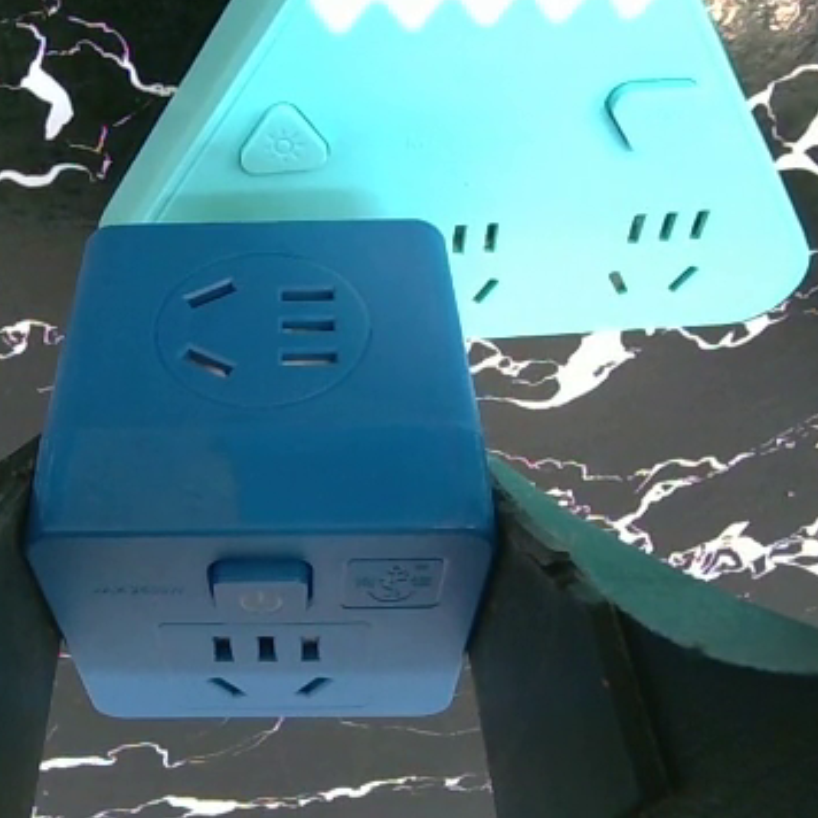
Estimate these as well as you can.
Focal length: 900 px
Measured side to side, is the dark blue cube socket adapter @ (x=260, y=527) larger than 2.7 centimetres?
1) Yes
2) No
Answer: 1)
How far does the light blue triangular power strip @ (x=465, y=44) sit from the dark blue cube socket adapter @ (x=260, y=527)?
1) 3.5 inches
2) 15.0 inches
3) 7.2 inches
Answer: 1)
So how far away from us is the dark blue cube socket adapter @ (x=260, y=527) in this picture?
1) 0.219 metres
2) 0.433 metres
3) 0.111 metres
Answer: 3)
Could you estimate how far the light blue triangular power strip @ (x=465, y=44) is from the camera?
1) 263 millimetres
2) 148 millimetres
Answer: 2)
